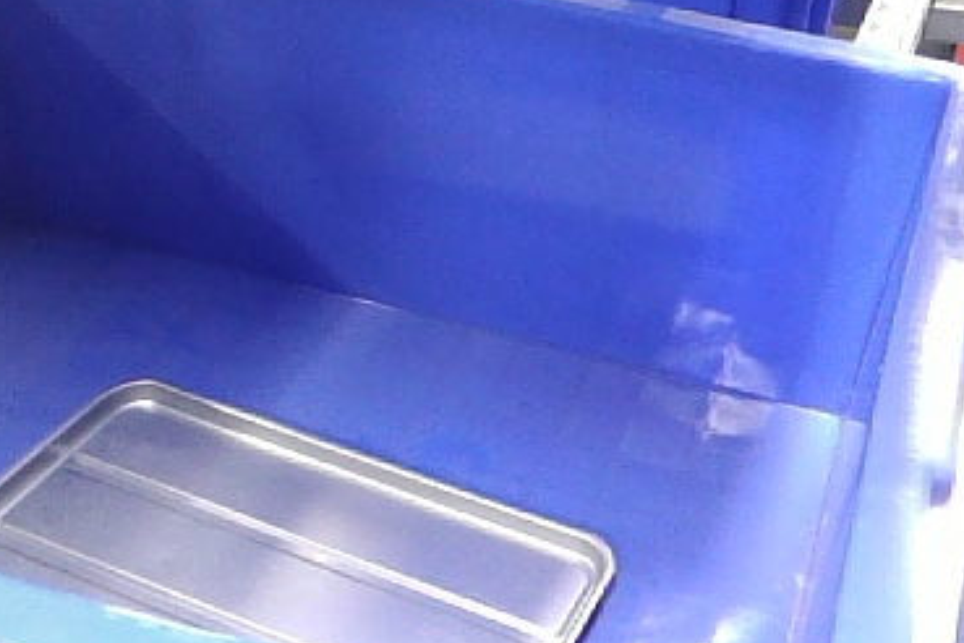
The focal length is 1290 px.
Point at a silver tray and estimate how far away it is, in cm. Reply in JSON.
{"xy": [173, 505], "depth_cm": 52.6}
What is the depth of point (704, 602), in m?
0.51
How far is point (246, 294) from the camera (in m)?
0.63
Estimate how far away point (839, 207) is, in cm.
52.4
